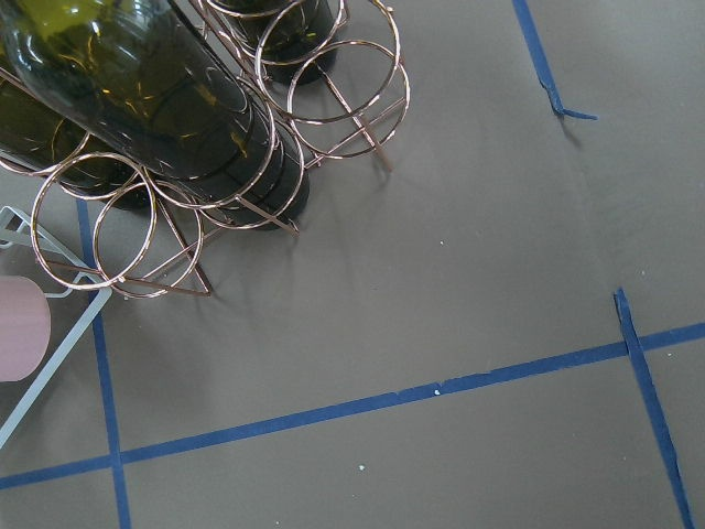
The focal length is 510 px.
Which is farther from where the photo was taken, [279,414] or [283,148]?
[279,414]

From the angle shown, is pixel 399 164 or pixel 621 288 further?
pixel 399 164

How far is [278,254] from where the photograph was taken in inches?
16.06

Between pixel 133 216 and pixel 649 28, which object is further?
pixel 133 216

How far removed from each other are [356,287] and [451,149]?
0.128 meters

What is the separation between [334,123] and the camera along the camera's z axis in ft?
1.356

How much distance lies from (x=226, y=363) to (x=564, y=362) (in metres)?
0.251

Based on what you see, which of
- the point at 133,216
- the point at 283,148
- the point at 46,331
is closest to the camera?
the point at 283,148

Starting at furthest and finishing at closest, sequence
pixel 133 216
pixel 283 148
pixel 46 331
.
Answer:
1. pixel 133 216
2. pixel 46 331
3. pixel 283 148

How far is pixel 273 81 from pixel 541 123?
215mm

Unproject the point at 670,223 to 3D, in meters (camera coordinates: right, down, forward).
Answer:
(0.221, -0.031, 0.356)

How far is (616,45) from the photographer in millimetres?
380

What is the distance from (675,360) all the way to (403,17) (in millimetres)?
327

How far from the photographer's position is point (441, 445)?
1.193 ft

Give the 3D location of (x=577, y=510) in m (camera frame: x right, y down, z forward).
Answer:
(0.150, 0.162, 0.341)

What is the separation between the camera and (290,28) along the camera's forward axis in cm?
35.4

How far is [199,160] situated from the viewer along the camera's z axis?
10.85 inches

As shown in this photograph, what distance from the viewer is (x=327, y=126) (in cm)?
41.5

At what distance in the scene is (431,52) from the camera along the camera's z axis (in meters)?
0.408

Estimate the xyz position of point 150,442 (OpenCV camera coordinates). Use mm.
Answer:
(-161, 139, 406)

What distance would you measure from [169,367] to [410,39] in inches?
12.90

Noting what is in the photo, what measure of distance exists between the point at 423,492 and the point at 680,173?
288 mm

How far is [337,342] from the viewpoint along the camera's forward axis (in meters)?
0.388
